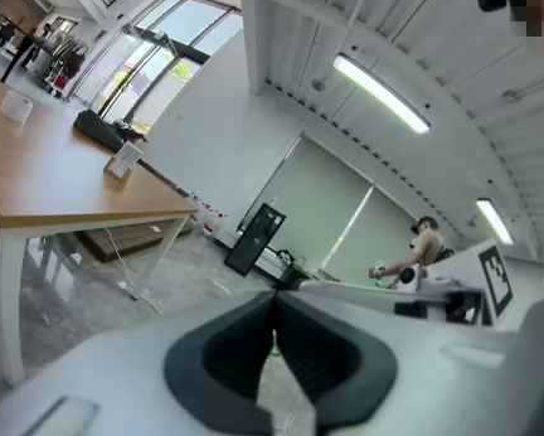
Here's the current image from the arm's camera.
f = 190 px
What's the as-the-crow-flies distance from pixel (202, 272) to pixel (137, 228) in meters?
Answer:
0.84 metres
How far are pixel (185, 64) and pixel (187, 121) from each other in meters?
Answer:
1.75 metres
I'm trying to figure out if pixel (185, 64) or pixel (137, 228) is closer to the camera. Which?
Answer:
pixel (137, 228)
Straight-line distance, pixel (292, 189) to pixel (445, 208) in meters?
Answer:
3.11 metres
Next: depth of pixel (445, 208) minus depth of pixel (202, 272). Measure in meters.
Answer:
0.99 metres
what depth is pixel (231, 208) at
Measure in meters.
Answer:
3.24 metres
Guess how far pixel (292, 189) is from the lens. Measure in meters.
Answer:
3.37 metres
